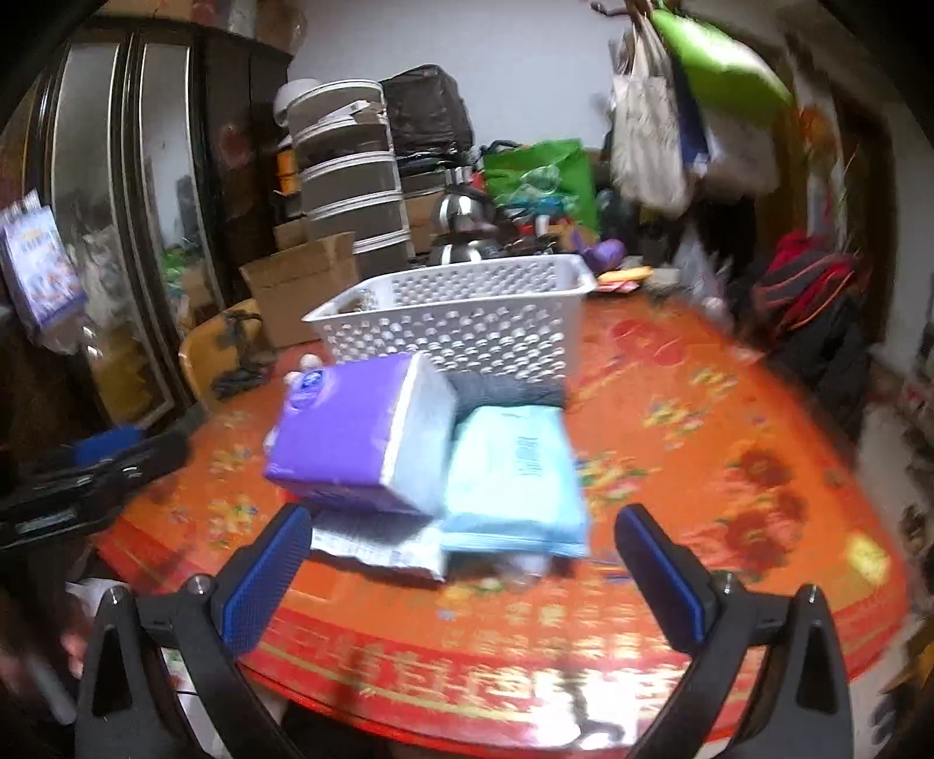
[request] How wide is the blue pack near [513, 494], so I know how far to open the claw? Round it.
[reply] 9 centimeters
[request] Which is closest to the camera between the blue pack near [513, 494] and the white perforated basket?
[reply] the blue pack
